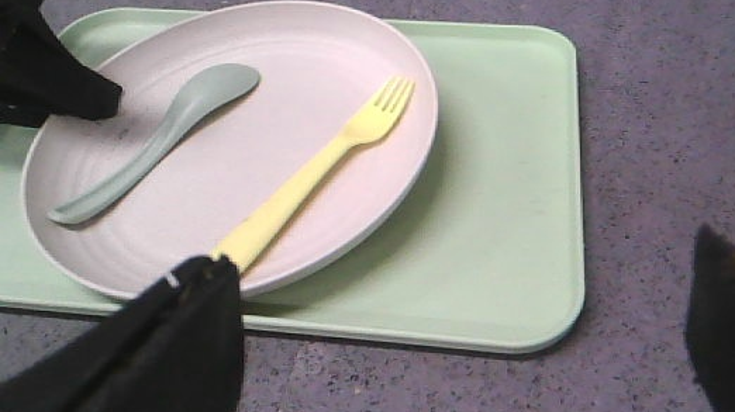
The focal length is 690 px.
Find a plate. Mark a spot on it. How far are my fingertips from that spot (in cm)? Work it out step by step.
Where the fingertips would meet: pixel (463, 300), depth: about 11.7 cm
Plate: pixel (320, 55), depth: about 47.8 cm
Ahead = object depth - fingertip depth = 47.8 - 11.7 = 36.1 cm
Right of the fingertips: about -9.0 cm
Down from the fingertips: about -7.0 cm
Total distance = sqrt(ahead^2 + right^2 + down^2) = sqrt(36.1^2 + (-9.0)^2 + (-7.0)^2) = 37.9 cm
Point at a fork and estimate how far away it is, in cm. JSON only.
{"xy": [380, 113], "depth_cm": 43.7}
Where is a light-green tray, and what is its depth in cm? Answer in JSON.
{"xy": [473, 266], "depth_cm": 34.9}
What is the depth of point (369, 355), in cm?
31.5
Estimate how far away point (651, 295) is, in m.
0.34
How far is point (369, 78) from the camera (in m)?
0.46
